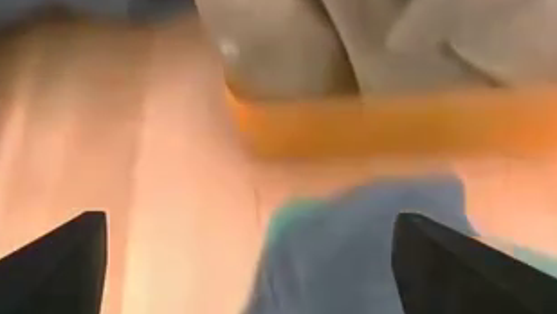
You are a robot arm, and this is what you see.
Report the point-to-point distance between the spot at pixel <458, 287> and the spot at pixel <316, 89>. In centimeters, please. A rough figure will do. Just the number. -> 22
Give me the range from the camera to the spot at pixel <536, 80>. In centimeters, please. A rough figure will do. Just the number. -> 31
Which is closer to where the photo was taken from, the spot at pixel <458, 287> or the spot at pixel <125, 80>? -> spot at pixel <458, 287>
